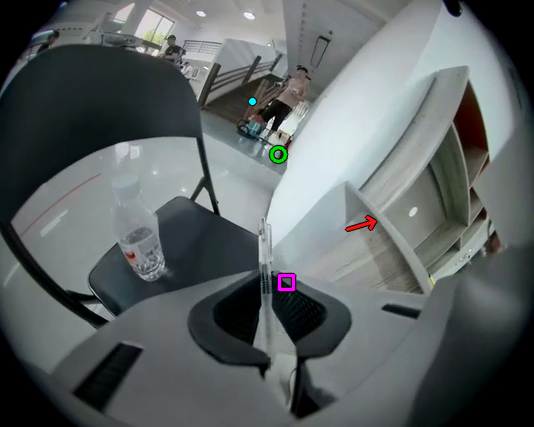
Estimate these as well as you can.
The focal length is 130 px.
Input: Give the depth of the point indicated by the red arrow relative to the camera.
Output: 28.0 centimeters
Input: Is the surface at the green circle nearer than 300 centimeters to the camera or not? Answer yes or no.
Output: yes
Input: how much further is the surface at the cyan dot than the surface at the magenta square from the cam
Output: 229.9 centimeters
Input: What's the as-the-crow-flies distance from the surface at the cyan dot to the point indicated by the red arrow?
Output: 340.2 centimeters
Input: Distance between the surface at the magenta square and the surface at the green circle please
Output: 241.8 centimeters
